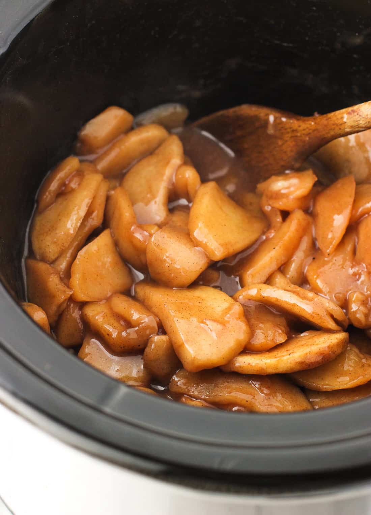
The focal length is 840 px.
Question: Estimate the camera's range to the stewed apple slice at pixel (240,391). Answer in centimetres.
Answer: 36.8 centimetres

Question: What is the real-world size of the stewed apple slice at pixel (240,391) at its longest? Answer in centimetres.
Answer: 6.2 centimetres

